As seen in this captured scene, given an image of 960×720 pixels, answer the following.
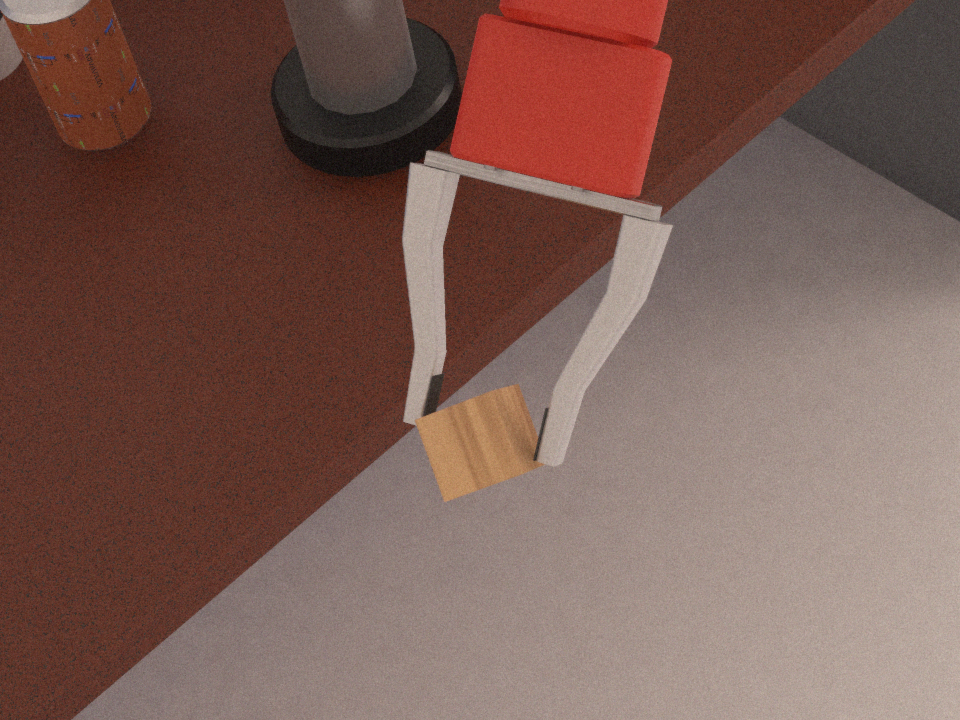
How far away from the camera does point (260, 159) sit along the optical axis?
43.54 inches

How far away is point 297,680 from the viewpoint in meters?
1.55

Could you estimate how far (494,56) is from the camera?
59.8cm

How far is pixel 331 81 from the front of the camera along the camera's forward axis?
1.05 m

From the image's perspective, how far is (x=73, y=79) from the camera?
1.07 m

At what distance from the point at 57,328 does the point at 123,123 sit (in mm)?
160

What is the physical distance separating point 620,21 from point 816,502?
1.09 metres

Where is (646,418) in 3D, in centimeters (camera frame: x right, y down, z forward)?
(16.8, 5.9, 167.9)

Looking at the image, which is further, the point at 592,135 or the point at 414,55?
the point at 414,55

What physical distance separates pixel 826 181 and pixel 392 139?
2.932ft

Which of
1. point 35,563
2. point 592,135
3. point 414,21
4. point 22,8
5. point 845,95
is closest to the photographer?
point 592,135

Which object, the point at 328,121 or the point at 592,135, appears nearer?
the point at 592,135

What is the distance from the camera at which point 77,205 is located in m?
1.10

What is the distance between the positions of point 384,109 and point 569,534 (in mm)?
651

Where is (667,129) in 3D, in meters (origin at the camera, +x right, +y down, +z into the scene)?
(0.121, -0.149, 1.074)

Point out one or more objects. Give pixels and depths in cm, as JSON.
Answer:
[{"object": "block", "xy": [479, 441], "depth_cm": 60.8}]

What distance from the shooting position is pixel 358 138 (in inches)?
41.58

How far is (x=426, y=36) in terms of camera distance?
110.4 centimetres
